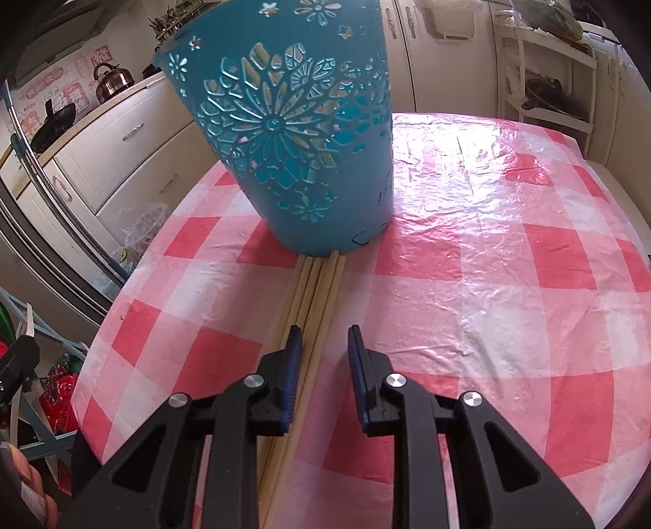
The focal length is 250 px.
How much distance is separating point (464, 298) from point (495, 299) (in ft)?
0.064

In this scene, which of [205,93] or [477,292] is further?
[477,292]

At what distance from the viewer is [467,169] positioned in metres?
0.191

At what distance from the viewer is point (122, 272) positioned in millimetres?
535

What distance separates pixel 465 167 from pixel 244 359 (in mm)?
242

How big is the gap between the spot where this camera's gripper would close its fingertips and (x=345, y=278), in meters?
0.044

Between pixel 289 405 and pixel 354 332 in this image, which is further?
pixel 354 332

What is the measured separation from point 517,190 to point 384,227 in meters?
0.131

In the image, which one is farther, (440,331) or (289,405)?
(440,331)

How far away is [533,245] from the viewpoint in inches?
5.04

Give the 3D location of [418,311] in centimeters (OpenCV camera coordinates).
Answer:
(5.1, 2.2, 13.0)

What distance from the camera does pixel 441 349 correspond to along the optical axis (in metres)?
0.113

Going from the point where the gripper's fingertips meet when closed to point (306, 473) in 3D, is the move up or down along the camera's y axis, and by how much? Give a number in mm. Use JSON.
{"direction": "down", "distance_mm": 60}

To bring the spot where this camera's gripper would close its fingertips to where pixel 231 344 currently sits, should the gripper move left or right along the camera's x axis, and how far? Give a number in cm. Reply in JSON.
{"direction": "left", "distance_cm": 6.0}

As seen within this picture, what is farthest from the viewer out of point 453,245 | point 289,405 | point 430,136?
point 430,136

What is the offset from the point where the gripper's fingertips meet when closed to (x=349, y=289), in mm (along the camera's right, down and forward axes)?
(14, -26, 21)

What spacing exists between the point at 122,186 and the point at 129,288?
936mm

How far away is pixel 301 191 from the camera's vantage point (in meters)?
0.124

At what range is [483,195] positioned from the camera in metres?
0.168

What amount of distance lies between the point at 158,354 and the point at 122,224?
909mm

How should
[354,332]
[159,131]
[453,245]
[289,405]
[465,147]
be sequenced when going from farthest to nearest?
[159,131] → [465,147] → [453,245] → [354,332] → [289,405]

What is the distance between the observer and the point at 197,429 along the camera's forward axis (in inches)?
2.44

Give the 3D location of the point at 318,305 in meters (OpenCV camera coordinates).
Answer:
(-0.004, 0.020, 0.149)

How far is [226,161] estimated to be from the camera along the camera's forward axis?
118 mm

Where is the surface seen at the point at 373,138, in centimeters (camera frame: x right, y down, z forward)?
(2.5, -6.8, 11.3)

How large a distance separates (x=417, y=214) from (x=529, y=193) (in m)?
0.113

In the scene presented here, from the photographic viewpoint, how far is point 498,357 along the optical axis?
0.326ft
